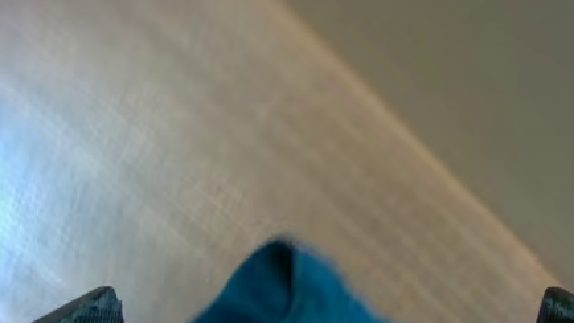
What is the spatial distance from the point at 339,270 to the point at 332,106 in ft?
0.390

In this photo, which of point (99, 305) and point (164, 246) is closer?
point (99, 305)

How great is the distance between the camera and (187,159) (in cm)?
23.9

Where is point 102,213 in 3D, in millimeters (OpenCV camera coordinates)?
(-85, 24, 209)

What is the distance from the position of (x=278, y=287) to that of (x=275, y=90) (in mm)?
131

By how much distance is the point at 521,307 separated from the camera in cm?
28.6

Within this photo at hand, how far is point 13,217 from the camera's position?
19.4 centimetres

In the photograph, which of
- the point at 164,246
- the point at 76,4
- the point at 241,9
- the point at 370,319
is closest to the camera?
the point at 164,246

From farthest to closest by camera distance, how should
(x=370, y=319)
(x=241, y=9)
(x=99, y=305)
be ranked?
(x=241, y=9), (x=370, y=319), (x=99, y=305)

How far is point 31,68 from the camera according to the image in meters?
0.229

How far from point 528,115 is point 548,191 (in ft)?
0.196

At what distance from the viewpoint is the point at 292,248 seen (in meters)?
0.238

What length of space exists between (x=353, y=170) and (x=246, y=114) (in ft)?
0.258

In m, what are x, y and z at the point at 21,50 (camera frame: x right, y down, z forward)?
(-0.134, -0.056, 0.232)

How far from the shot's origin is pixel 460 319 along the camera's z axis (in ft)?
0.853

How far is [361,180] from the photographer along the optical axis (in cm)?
28.2

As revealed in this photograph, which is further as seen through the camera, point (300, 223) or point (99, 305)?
point (300, 223)

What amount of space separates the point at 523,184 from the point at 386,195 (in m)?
0.100

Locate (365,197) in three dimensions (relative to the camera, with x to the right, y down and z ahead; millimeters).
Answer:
(52, 24, 276)

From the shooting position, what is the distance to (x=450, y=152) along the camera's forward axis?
0.313 metres

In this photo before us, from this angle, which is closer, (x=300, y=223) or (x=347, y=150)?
(x=300, y=223)

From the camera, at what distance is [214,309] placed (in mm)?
207

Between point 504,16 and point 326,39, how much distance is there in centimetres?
13.2
